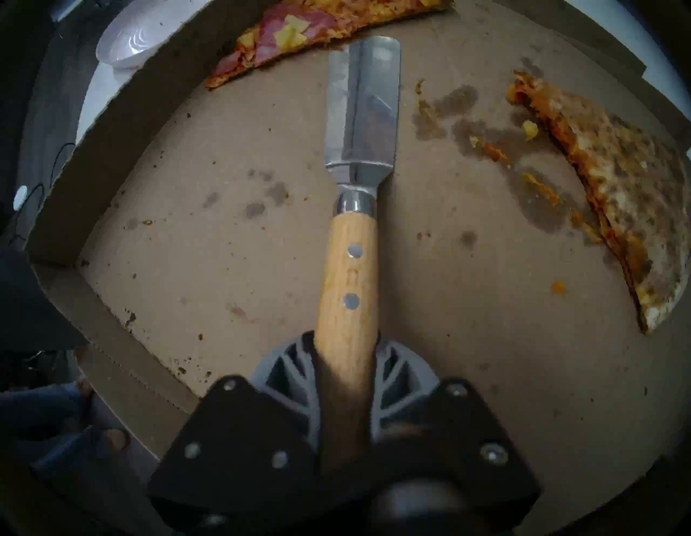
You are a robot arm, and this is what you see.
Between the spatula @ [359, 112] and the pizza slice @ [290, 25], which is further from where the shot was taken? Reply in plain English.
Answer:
In terms of distance to the camera, between the pizza slice @ [290, 25] and the spatula @ [359, 112] the larger belongs to the pizza slice.
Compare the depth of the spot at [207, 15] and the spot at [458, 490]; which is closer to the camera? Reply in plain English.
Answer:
The spot at [207, 15] and the spot at [458, 490] differ in depth, and the closer of them is the spot at [458, 490].
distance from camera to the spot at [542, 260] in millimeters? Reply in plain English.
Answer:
From the lens, the spot at [542, 260] is about 144 mm away.
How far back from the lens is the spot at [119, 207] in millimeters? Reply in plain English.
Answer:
The depth of the spot at [119, 207] is 172 mm.
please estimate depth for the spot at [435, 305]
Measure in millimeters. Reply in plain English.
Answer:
Along the camera's viewing axis, the spot at [435, 305] is 144 mm out.
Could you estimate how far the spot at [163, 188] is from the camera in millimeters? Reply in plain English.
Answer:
The spot at [163, 188] appears at a camera distance of 172 mm.
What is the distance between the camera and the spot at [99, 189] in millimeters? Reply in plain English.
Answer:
The camera is separated from the spot at [99, 189] by 166 mm.
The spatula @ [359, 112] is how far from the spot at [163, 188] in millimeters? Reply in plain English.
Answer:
In the real scene, the spot at [163, 188] and the spatula @ [359, 112] are separated by 143 mm, point to point.
